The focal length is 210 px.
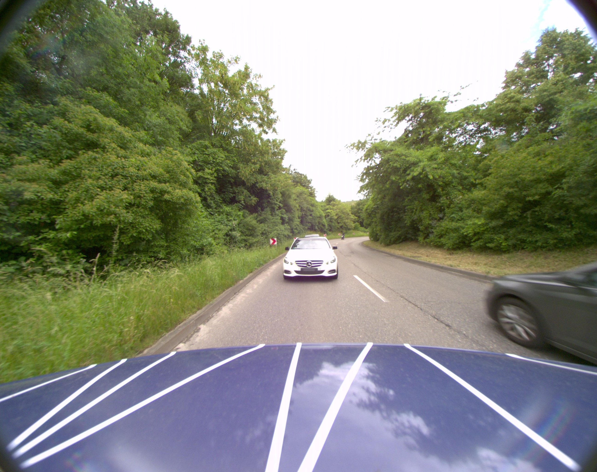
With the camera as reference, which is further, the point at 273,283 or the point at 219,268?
the point at 273,283

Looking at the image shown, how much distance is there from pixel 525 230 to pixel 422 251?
20.1ft

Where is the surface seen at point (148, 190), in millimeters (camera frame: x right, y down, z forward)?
(-3685, -1164, 5105)

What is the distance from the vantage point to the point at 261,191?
65.5 ft

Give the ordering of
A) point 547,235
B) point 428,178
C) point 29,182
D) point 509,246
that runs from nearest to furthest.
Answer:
point 29,182, point 547,235, point 509,246, point 428,178

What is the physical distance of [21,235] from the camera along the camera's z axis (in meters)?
4.02

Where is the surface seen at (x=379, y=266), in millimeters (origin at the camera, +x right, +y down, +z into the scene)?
(3899, 1387, 10285)

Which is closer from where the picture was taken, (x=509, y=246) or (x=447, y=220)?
(x=509, y=246)

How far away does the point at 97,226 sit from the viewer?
4267 mm

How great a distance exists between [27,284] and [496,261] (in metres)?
13.5

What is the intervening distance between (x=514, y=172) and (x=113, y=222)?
37.7 ft

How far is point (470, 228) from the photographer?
390 inches

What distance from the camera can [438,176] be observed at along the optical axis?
38.2 ft

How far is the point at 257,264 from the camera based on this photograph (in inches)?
361

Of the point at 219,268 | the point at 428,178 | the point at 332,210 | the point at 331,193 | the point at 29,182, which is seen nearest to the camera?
the point at 29,182

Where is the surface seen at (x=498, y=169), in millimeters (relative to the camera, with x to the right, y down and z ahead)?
(6869, -2382, 7231)

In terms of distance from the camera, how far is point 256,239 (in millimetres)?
15385

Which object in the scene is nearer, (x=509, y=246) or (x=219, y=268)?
(x=219, y=268)

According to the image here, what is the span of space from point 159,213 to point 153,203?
120cm

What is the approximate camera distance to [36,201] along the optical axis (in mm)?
3908

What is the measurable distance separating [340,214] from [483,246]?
52.8 m

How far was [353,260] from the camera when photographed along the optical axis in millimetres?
12912

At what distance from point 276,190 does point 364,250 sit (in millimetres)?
9869
